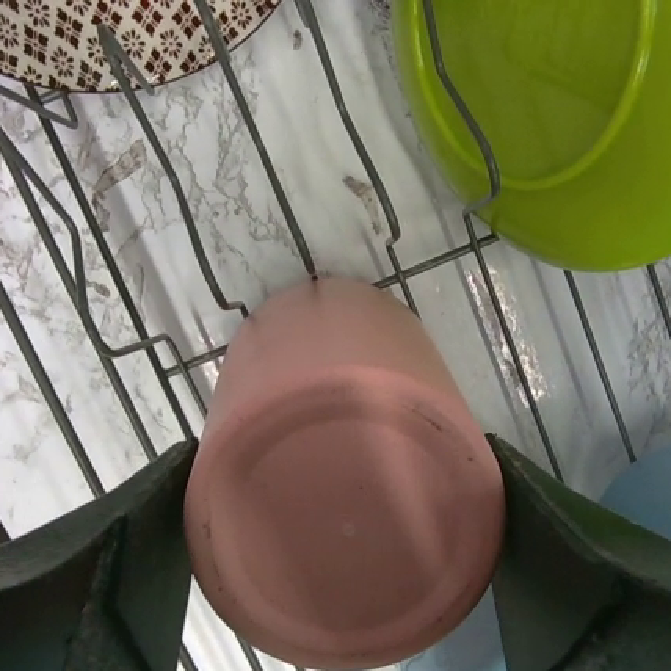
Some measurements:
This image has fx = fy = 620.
**Is the gripper's aim off the lime green plate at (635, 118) by no more than 4 cm? True or false?**
False

**Along the gripper's pointing direction, would the lime green plate lie beyond a 10 cm advance? True or false?**
False

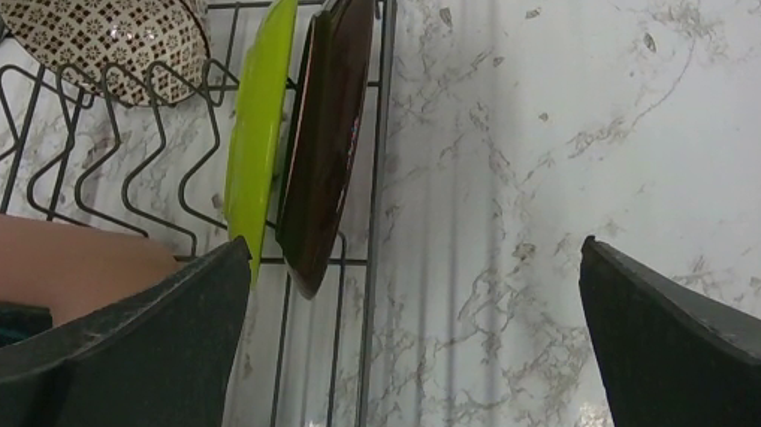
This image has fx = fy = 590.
**Is the gripper's aim off the dark plate at (328, 106) by no more than 3 cm? True or false?**
False

**Along the gripper's pointing direction, would the dark plate at (328, 106) lie beyond a 20 cm advance? True or false?**
False

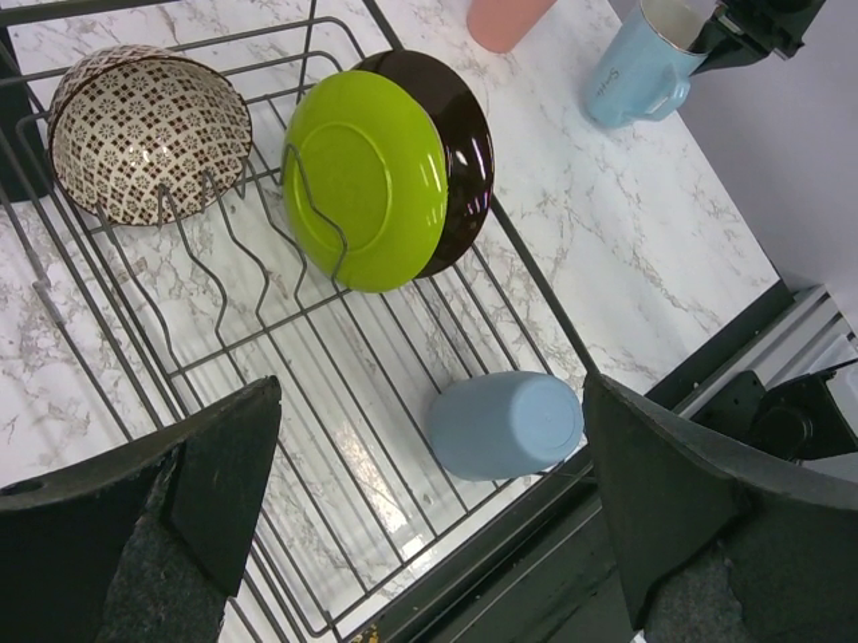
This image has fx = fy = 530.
**Is the gripper's aim off the dark plate at (424, 77) by no more than 5 cm? True or false?**
True

**Along the gripper's pointing direction, would the dark plate at (424, 77) lie beyond a 48 cm advance? True or false?**
False

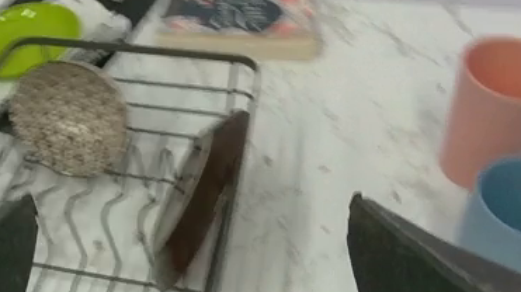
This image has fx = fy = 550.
**Along the gripper's pointing direction, would the patterned bowl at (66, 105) lie beyond a 59 cm advance? True or false?**
False

